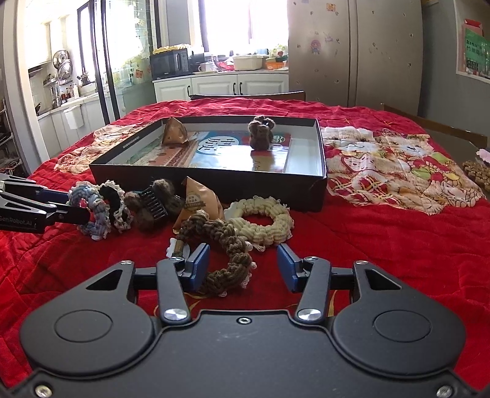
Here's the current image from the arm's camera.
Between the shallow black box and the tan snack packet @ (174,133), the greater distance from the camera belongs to the tan snack packet.
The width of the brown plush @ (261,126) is thirty-three millimetres.
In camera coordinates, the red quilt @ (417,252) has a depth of one hundred sixty-five millimetres.
